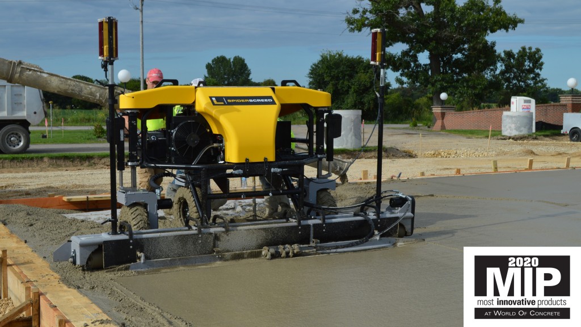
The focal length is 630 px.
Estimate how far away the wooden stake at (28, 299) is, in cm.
511.3
